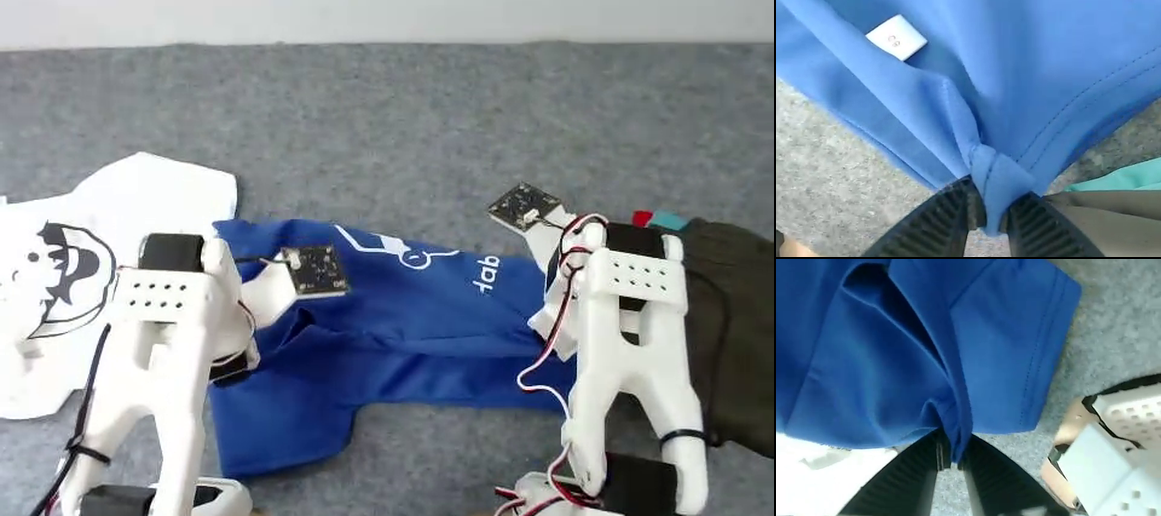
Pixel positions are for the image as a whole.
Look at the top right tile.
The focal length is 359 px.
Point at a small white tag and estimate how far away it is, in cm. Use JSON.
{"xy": [897, 36], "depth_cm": 14.1}
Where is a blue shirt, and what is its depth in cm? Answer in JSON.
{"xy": [1017, 53], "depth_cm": 14.3}
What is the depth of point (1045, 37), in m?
0.143
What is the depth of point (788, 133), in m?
0.171
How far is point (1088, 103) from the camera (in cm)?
14.8
